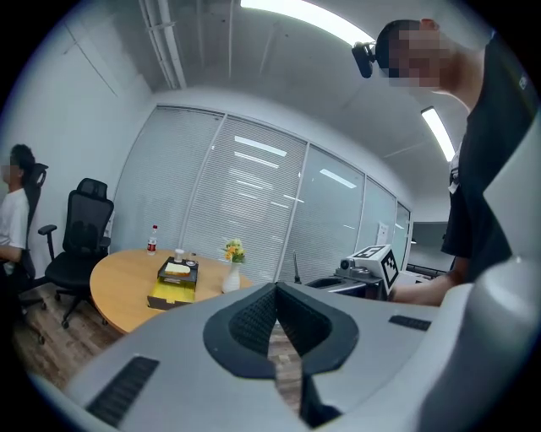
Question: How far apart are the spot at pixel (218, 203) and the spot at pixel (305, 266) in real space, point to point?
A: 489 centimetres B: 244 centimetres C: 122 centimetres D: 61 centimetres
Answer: C

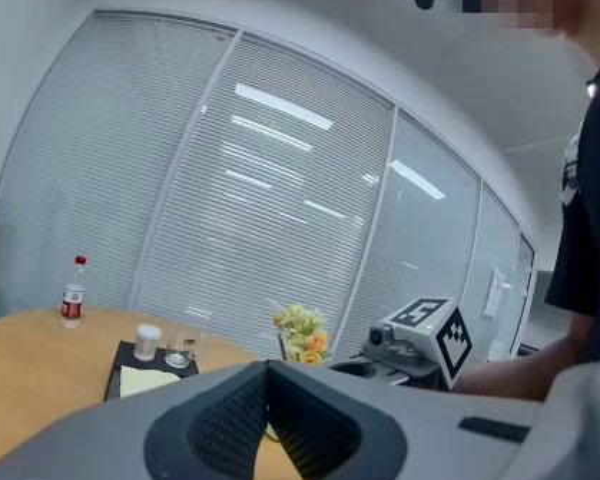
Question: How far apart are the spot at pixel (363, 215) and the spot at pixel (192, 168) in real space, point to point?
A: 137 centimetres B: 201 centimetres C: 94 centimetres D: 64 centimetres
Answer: C

